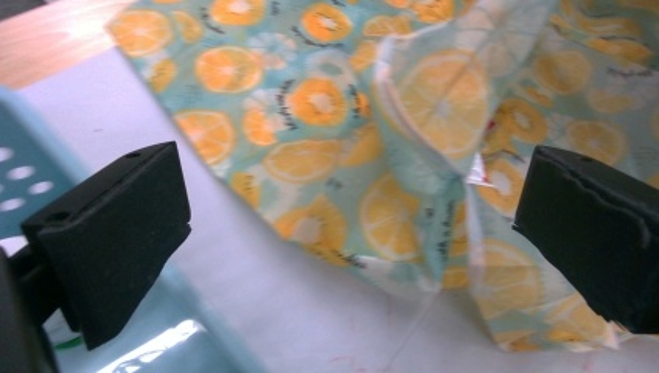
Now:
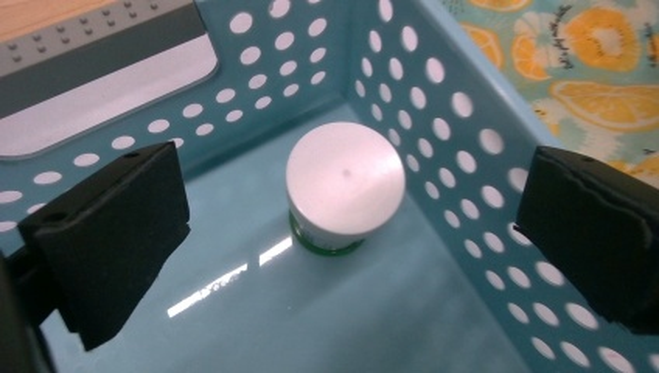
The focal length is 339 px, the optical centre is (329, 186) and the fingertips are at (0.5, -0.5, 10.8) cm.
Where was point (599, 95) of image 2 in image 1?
[295, 155]
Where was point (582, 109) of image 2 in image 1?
[277, 169]
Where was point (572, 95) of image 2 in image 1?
[277, 158]
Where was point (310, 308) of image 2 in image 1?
out of view
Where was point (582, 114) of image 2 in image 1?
[277, 173]
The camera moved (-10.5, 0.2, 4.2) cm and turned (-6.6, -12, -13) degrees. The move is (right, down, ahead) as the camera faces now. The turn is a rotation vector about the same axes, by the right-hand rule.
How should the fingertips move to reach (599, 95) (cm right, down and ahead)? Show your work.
In image 1: (295, 155)
Lens distortion: small
Corrected for the turn = (295, 155) rotated by (6.6, 12, 13) degrees = (378, 116)
Parallax in x = 378 − 599 = -221 px
Pixels from centre = 378 − 329 = 49 px
Depth = (focal length × move right − pixels from centre × move ahead) ÷ parallax = (339 × (-10.5) − 49 × 4.2) ÷ (-221) = (-3559.5 − 205.8) ÷ (-221) = -3765.3 ÷ (-221) = 17.0 cm
Right of the camera ≈ 13.7 cm
Down from the camera ≈ -4.7 cm
Offset = (right, down, depth) − fingertips = (13.7, -4.7, 17.0) − (0.5, -0.5, 10.8) = (13.2, -4.2, 6.2) cm
Between the fingers? no
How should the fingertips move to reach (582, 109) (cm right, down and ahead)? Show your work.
In image 1: (277, 169)
Lens distortion: small
Corrected for the turn = (277, 169) rotated by (6.6, 12, 13) degrees = (357, 127)
Parallax in x = 357 − 582 = -225 px
Pixels from centre = 357 − 329 = 28 px
Depth = (focal length × move right − pixels from centre × move ahead) ÷ parallax = (339 × (-10.5) − 28 × 4.2) ÷ (-225) = (-3559.5 − 117.6) ÷ (-225) = -3677.1 ÷ (-225) = 16.3 cm
Right of the camera ≈ 12.3 cm
Down from the camera ≈ -3.8 cm
Offset = (right, down, depth) − fingertips = (12.3, -3.8, 16.3) − (0.5, -0.5, 10.8) = (11.8, -3.3, 5.5) cm
Between the fingers? no
